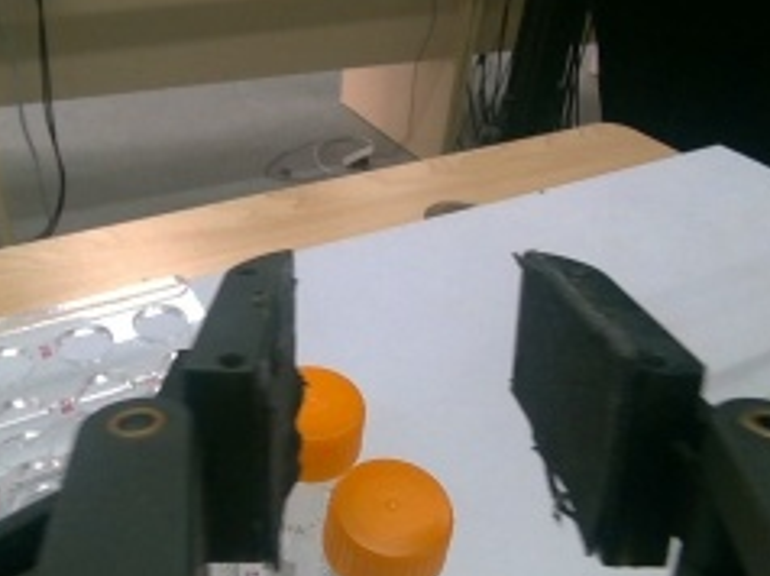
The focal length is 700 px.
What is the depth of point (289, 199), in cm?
47.7
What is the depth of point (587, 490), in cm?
8.5
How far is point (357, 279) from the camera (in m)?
0.371
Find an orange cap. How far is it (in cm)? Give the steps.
Location: (386, 538)
Edges: (327, 516), (448, 541)
Span in pixels = sqrt((448 - 327)^2 + (541 - 516)^2) = 124 px
Real span ≈ 2.0 cm
Depth = focal length * real span / span in pixels = 700 * 2.0 / 124 = 11.3 cm
